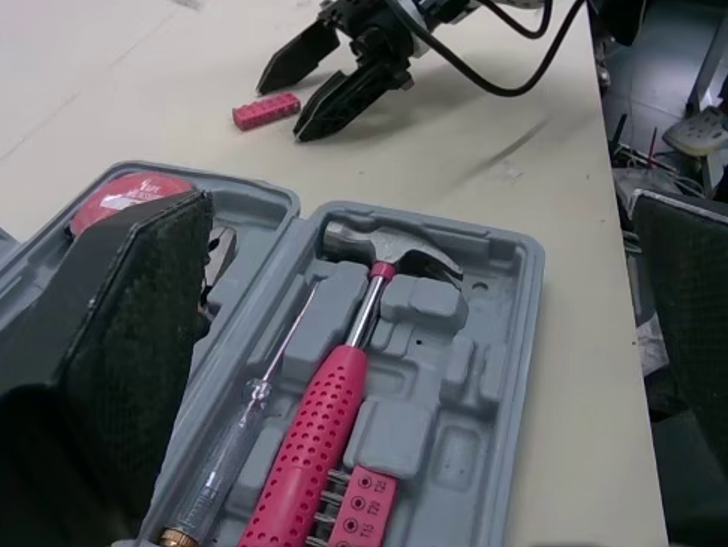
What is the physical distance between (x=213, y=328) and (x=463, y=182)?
7.05 inches

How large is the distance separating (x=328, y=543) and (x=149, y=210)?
13.8 centimetres

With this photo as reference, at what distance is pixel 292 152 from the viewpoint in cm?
39.2

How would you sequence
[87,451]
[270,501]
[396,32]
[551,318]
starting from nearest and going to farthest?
1. [87,451]
2. [270,501]
3. [551,318]
4. [396,32]

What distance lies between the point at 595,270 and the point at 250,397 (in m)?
0.178

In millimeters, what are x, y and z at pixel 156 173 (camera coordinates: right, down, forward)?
(-117, -57, 338)

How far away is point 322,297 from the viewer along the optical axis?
0.880 feet

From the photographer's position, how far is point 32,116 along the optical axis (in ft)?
1.510

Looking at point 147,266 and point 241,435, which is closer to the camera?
point 147,266

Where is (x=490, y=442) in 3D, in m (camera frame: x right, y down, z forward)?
(0.046, 0.061, 0.213)

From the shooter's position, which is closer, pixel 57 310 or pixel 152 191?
pixel 57 310

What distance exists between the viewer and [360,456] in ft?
0.668

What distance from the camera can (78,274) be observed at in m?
0.067

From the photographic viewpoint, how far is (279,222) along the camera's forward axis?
322 mm

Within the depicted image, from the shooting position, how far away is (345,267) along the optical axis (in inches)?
11.10

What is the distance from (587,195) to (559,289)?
87mm

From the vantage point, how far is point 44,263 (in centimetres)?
30.0

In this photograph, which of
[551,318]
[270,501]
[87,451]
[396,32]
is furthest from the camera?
[396,32]

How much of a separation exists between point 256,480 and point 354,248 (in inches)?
4.90

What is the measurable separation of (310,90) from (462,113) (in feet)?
0.389

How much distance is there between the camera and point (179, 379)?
8.4 centimetres

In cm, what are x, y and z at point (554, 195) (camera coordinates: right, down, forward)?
(11.3, -4.6, 34.2)

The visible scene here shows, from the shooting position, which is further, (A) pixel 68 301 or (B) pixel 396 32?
(B) pixel 396 32
